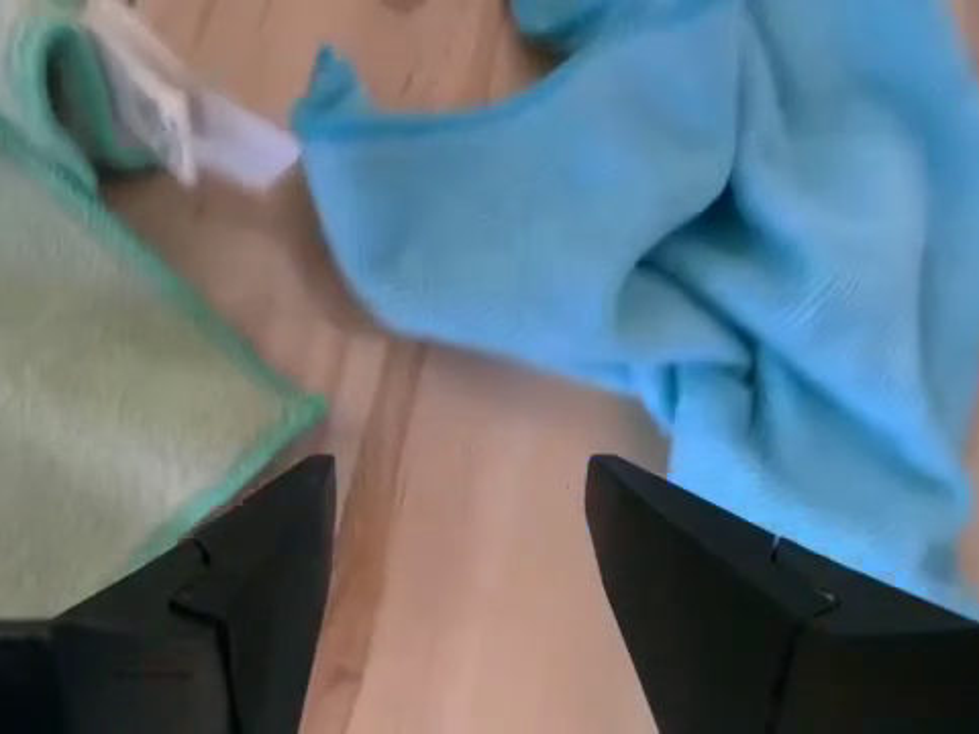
[INFO] hand-cam up/down offset from the gripper's centerline to the blue towel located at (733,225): up 0.03 m
[INFO] forward distance from fingertips along the approach axis to the blue towel: 0.08 m
[INFO] sideways offset of the blue towel from fingertips: right 0.08 m
